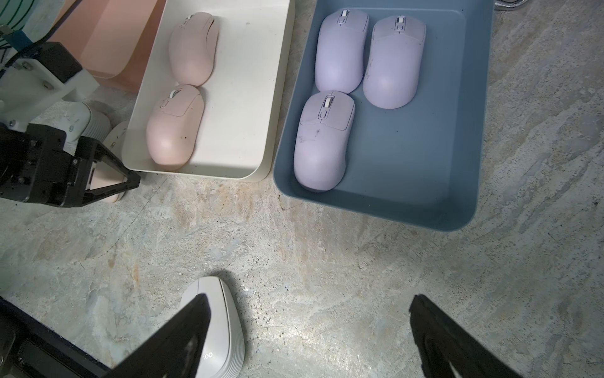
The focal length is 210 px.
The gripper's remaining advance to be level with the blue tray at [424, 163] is 0.16 meters.
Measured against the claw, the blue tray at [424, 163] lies right.
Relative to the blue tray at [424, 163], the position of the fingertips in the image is lower.
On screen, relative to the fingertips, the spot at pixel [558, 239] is higher.
